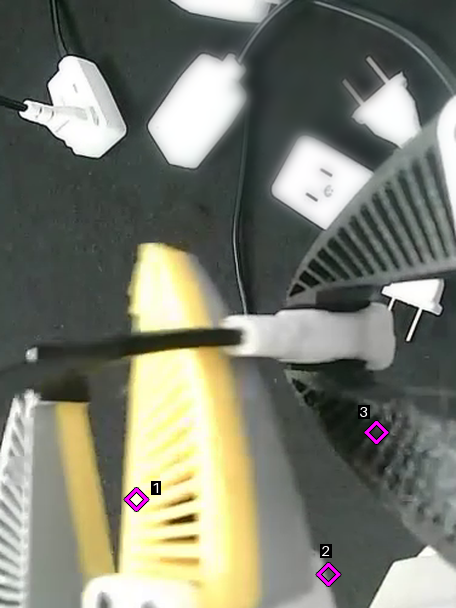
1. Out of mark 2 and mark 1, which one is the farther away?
That would be mark 2.
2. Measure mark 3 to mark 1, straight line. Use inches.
About 1.6in, straight-line.
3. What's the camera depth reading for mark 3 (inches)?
I'd estimate 3.7in.
